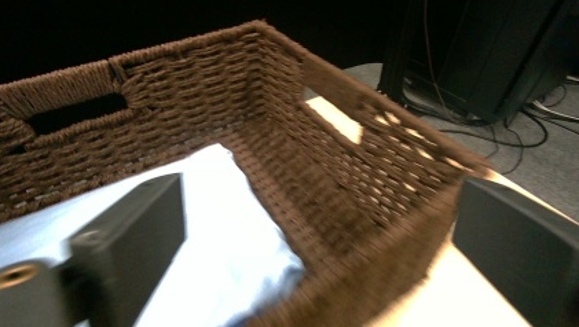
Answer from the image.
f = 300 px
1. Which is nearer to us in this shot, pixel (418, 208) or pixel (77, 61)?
pixel (418, 208)
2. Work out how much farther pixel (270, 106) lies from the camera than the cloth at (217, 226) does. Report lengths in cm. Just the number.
15.4
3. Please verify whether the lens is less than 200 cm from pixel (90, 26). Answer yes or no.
yes
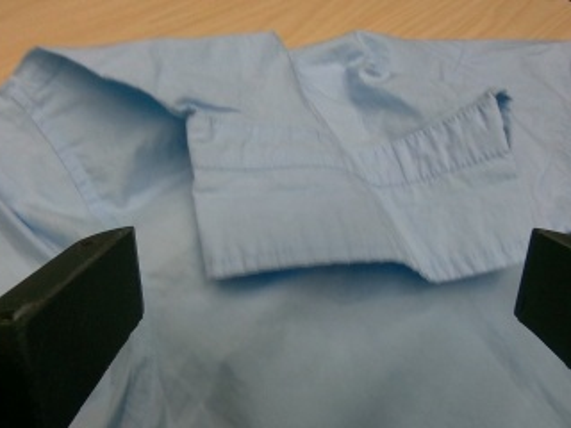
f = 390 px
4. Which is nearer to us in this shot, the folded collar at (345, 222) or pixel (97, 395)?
pixel (97, 395)
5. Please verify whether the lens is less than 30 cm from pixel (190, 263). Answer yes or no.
yes
